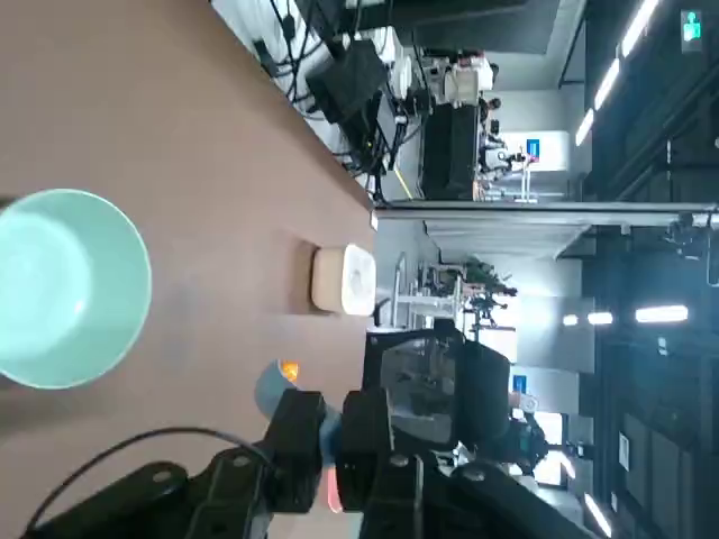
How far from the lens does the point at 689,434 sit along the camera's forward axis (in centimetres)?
537.2

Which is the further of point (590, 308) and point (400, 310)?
point (590, 308)

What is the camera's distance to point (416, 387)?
1.871m

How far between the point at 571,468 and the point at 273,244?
6930mm

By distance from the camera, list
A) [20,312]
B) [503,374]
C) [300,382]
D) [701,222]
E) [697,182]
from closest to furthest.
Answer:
[20,312], [300,382], [701,222], [503,374], [697,182]

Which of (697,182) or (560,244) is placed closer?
(697,182)

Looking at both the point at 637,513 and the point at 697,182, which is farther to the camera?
the point at 637,513

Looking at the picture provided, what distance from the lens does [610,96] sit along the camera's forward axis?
228.60 inches

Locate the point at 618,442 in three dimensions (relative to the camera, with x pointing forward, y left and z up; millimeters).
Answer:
(6249, -3706, -2453)

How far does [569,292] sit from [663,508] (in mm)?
3009

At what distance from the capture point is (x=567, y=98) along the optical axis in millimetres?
5926

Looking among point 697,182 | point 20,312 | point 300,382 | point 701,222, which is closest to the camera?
point 20,312

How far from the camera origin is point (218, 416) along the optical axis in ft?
1.615

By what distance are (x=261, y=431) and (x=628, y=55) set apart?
22.385ft

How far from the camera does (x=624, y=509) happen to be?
245.39 inches

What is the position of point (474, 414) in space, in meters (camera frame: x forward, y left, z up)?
(1.782, -0.459, -0.580)

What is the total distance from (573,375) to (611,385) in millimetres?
564

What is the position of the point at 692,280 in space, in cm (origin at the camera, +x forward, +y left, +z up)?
(534.6, -409.3, -7.5)

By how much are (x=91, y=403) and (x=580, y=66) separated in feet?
22.658

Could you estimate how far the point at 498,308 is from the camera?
6453mm

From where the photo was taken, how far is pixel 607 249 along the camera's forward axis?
6168 millimetres

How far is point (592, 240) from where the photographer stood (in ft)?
20.376

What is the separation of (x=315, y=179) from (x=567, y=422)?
682.8 cm
